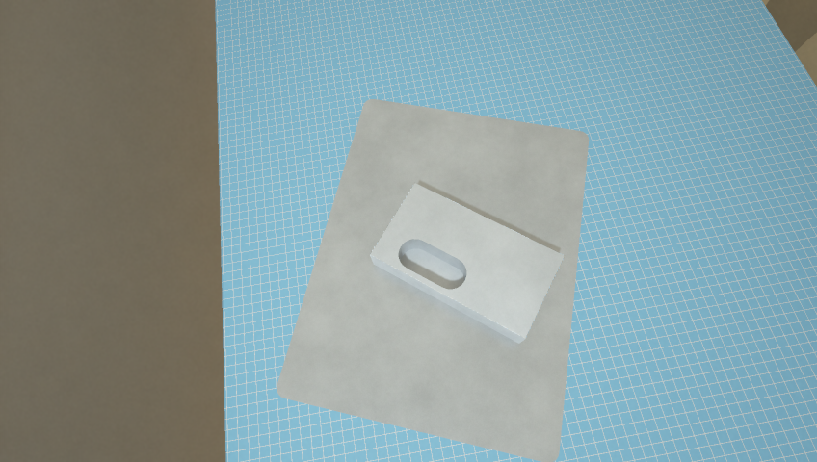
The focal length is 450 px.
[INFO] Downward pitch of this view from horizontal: 69°
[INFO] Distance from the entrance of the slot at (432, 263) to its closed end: 2.7 cm
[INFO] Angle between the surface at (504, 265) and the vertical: 90°
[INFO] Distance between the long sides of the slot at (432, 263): 2.9 cm
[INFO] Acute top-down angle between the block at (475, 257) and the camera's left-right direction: 30°
